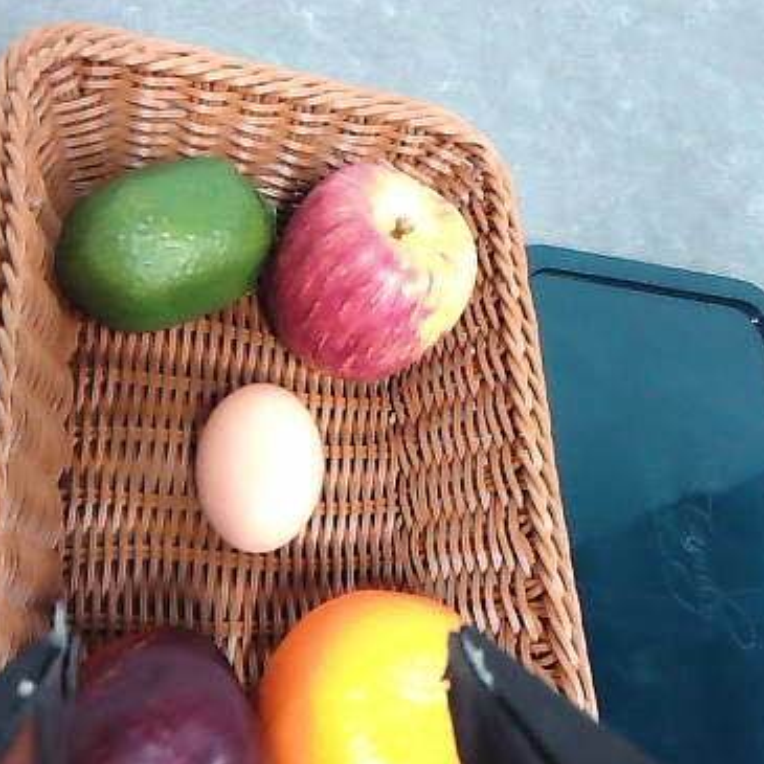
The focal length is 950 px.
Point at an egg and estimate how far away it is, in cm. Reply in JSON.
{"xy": [262, 465], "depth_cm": 31.2}
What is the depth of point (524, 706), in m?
0.10
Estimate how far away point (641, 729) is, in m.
0.38
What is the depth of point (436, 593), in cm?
34.5
